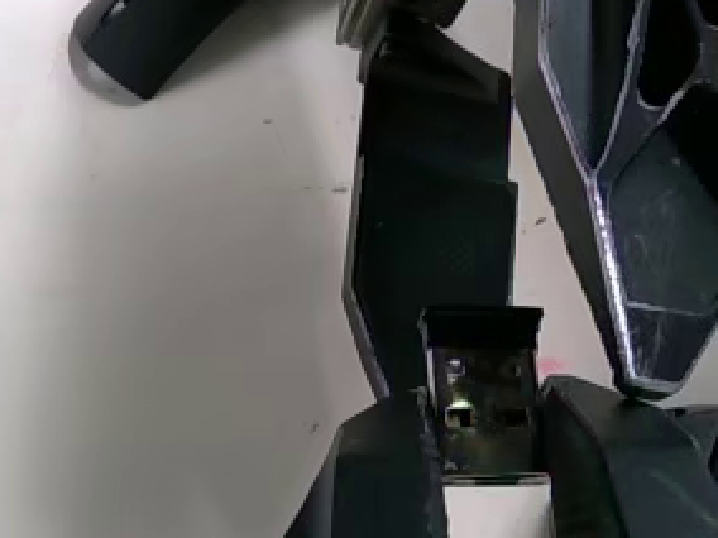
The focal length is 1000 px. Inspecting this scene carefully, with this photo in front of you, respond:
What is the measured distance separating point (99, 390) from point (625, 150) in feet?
0.573

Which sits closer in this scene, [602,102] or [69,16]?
[602,102]

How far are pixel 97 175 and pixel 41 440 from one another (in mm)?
93

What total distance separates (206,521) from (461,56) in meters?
0.109

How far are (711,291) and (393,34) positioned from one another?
0.332 feet

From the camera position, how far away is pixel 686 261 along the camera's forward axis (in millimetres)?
95

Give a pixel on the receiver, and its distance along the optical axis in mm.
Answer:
[486, 405], 95 mm

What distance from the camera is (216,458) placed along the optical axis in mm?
220

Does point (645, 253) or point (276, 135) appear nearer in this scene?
point (645, 253)

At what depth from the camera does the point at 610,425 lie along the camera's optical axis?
8.3 centimetres

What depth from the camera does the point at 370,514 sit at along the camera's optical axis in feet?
0.242

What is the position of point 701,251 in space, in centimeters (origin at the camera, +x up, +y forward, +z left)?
(0.2, 9.5, -3.3)

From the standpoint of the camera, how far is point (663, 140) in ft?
0.315

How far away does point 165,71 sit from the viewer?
315 mm

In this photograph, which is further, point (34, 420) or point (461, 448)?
point (34, 420)

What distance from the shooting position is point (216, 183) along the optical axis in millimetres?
284

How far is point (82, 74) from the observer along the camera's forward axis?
333mm

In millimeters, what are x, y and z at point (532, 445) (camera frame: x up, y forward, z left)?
(-17, 95, -17)
